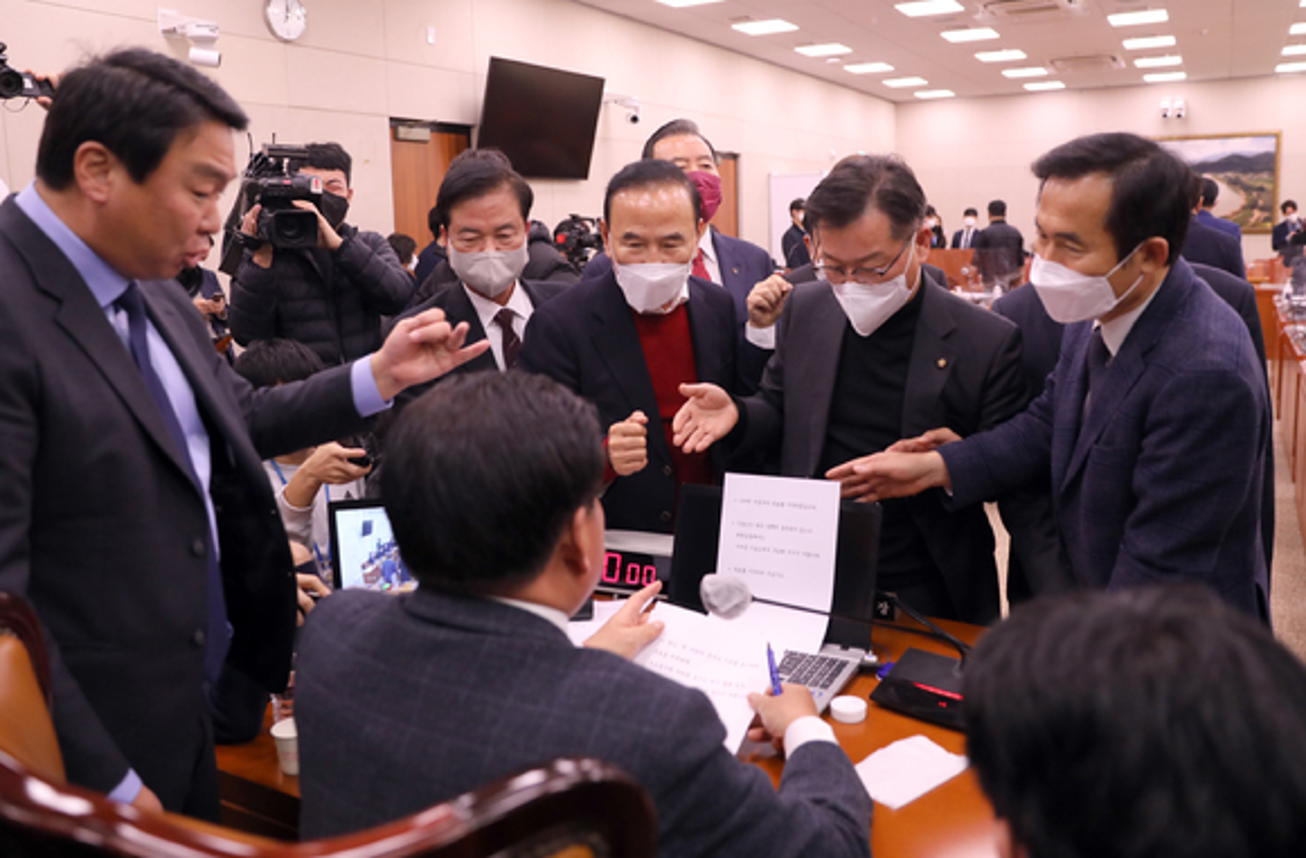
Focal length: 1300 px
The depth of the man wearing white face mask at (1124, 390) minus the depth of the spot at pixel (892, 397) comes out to -0.52 meters.
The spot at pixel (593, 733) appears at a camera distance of 1.51 meters.
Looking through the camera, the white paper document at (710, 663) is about 2.14 meters away.
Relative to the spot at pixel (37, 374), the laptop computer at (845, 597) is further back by 0.52 meters.
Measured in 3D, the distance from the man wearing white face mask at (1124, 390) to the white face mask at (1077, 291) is 0.19 meters.
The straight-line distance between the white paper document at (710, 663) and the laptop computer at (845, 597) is 0.33 meters.
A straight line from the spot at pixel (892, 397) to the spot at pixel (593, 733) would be 1.37 meters long.
